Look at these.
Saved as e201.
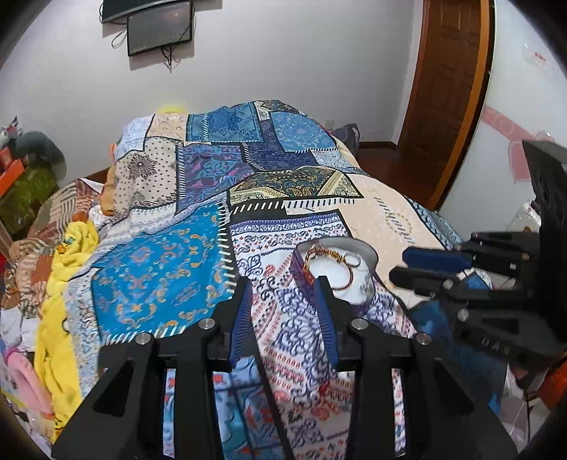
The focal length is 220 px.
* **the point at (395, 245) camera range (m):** 0.306
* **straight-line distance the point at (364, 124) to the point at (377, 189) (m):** 1.729
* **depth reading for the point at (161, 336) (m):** 0.173
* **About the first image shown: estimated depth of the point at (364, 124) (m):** 1.779
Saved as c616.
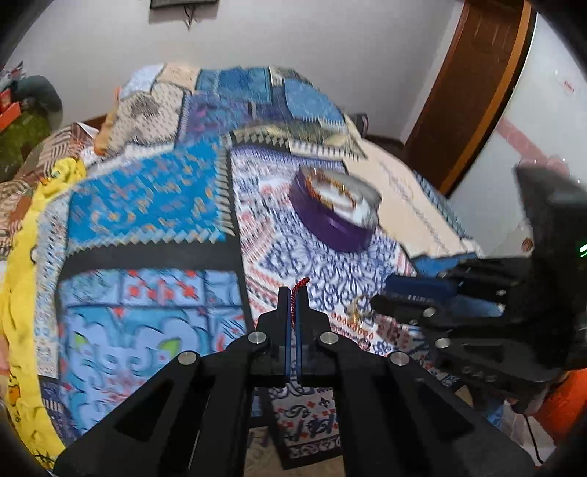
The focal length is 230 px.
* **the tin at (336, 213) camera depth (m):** 0.190
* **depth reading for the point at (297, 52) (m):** 1.136
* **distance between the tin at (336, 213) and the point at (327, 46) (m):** 1.614
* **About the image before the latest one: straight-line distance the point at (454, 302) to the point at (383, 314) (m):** 0.129
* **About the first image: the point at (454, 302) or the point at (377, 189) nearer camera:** point at (454, 302)
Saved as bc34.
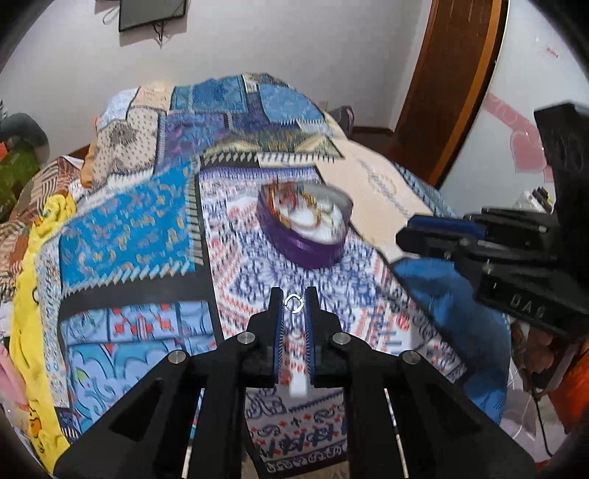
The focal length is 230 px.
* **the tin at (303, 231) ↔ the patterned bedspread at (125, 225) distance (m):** 0.211
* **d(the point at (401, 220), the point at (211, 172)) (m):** 0.264
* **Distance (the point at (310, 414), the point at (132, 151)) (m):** 0.613
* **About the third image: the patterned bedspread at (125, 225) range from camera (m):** 0.213
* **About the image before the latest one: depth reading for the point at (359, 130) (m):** 1.495
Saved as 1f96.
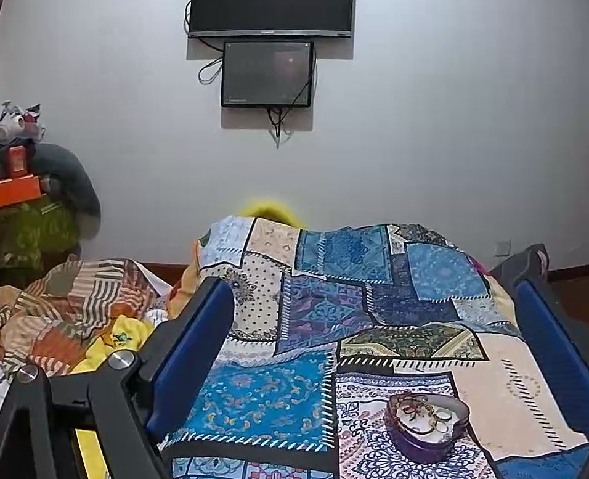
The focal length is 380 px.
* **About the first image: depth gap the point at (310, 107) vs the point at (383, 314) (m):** 1.295
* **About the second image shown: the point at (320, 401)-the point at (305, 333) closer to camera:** point at (305, 333)
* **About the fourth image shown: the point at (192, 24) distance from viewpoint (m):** 1.446
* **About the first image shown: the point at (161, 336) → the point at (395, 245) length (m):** 0.334
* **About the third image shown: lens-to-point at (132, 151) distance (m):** 0.423
